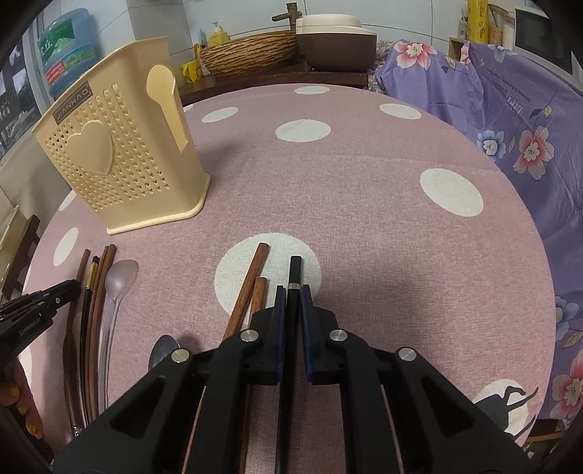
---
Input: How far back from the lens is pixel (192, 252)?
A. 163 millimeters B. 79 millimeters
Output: A. 163 millimeters
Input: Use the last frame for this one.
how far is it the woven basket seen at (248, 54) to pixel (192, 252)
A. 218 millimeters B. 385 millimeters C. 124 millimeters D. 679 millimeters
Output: D. 679 millimeters
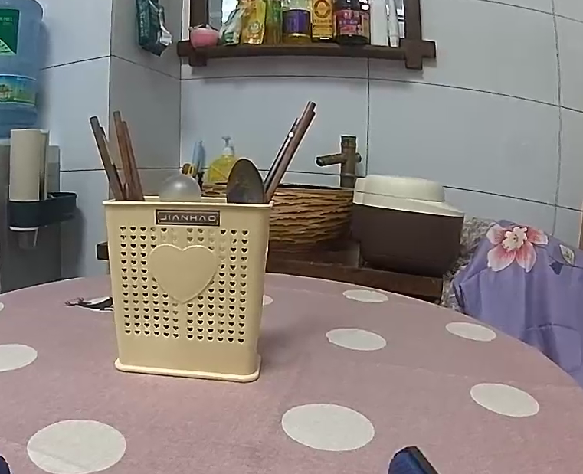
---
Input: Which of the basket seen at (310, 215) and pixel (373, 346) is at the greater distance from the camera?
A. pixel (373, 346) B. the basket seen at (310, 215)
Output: B. the basket seen at (310, 215)
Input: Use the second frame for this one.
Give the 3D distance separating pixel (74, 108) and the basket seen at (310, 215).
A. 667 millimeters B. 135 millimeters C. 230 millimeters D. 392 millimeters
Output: A. 667 millimeters
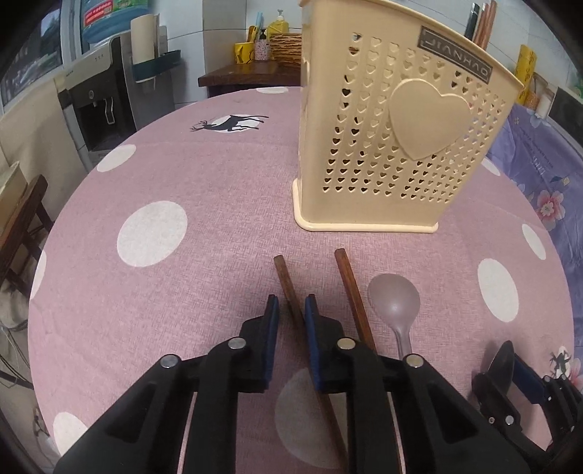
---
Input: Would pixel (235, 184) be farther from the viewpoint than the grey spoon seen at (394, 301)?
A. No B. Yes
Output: B. Yes
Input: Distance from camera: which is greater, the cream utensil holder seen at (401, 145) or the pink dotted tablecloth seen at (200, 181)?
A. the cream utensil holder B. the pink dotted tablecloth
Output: B. the pink dotted tablecloth
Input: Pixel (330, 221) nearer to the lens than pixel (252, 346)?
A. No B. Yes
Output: A. No
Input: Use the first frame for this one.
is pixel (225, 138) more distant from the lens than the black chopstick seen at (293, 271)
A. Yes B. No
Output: A. Yes
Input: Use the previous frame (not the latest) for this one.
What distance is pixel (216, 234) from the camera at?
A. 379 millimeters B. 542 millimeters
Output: A. 379 millimeters
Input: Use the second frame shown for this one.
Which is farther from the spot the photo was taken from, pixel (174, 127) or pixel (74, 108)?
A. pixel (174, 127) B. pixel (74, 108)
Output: A. pixel (174, 127)
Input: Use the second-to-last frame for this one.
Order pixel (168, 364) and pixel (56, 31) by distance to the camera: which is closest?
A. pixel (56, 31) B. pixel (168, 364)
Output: B. pixel (168, 364)
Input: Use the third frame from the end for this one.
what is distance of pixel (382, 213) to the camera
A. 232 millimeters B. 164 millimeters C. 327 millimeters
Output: B. 164 millimeters
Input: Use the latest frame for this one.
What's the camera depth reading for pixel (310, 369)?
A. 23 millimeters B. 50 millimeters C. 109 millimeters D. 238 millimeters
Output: C. 109 millimeters
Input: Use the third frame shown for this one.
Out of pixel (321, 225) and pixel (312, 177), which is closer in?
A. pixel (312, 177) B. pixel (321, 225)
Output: A. pixel (312, 177)
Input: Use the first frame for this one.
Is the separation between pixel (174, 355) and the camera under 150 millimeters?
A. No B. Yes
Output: B. Yes
